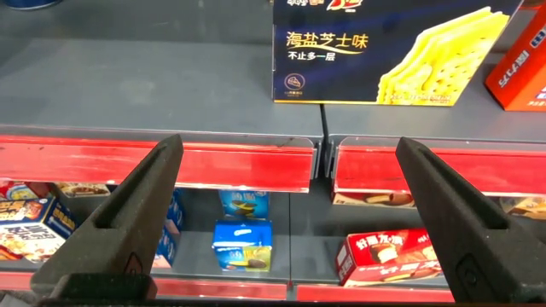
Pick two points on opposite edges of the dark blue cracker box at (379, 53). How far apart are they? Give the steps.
Physical size ≈ 15.9 cm
Endpoints: (273, 53), (488, 53)
Size in pixels = 488 - 273 = 215 px
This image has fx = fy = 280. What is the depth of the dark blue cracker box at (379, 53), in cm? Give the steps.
Distance from the camera = focal length × physical size / size in pixels = 280 × 15.9 / 215 = 20.7 cm
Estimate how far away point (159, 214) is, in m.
0.10
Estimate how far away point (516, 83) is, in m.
0.23
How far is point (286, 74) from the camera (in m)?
0.23
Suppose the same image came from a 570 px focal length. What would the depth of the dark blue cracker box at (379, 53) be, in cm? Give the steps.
Distance from the camera = focal length × physical size / size in pixels = 570 × 15.9 / 215 = 42.2 cm
